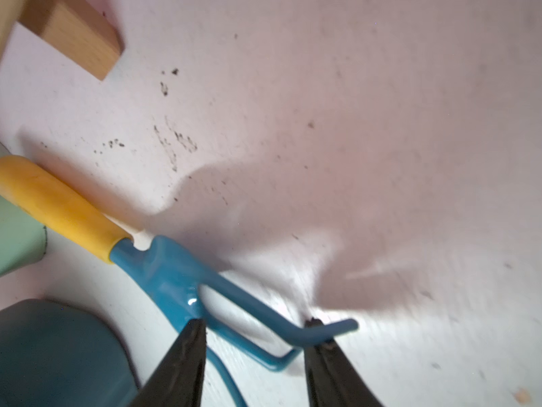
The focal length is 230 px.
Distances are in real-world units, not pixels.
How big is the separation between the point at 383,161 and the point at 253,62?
5.9 centimetres

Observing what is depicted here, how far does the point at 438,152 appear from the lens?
0.250 ft

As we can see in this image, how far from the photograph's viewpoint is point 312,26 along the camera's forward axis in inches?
3.04

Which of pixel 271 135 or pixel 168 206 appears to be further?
pixel 168 206

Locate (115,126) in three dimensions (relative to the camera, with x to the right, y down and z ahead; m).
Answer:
(-0.082, -0.038, 0.115)

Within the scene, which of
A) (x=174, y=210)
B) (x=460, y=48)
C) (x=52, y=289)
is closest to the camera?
(x=460, y=48)

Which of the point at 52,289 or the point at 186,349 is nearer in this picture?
the point at 186,349

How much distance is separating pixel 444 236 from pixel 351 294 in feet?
0.13

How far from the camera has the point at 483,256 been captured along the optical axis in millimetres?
81

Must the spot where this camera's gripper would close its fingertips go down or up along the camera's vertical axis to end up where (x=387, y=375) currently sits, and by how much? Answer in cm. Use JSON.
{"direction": "down", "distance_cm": 2.3}

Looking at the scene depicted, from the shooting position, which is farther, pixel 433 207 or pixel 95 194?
pixel 95 194

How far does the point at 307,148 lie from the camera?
8.9cm

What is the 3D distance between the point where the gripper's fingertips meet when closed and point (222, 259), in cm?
3.9

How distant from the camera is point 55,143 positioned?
0.14 m

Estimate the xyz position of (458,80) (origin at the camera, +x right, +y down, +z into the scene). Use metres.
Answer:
(0.055, -0.034, 0.070)

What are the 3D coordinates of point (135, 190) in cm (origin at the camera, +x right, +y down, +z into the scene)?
(-7.6, -0.7, 12.4)

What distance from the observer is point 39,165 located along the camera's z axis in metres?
0.15

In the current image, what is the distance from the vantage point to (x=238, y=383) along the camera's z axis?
144mm

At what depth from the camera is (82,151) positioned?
0.423 ft

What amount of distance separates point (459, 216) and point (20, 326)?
0.27 m

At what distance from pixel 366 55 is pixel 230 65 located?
0.05m

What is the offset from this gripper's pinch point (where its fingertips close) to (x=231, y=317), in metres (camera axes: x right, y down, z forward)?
(-0.018, 0.009, 0.033)

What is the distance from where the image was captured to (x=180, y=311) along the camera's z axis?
0.11 m

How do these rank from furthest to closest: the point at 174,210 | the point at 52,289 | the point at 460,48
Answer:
the point at 52,289 → the point at 174,210 → the point at 460,48

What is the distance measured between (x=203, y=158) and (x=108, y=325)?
16.6 cm

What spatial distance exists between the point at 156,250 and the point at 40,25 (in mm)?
93

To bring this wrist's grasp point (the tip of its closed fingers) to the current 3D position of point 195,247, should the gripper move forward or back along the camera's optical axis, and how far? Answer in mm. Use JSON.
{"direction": "forward", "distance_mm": 27}
